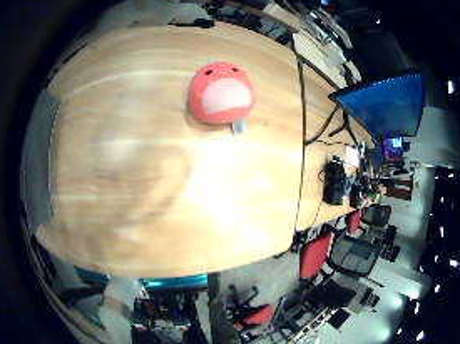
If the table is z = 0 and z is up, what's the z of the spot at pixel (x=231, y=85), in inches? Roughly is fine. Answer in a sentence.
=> The spot at pixel (x=231, y=85) is 4 in above the table.
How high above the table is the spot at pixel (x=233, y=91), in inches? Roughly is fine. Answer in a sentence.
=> Relative to the table, the height of the spot at pixel (x=233, y=91) is 3 in.
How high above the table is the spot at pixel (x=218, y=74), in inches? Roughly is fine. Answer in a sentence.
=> Measured up from the table, the spot at pixel (x=218, y=74) is at 3 in.
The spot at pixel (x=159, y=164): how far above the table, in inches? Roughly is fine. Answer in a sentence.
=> Measured up from the table, the spot at pixel (x=159, y=164) is at 0 in.
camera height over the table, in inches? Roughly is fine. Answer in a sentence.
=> The camera is 10 in above the table.
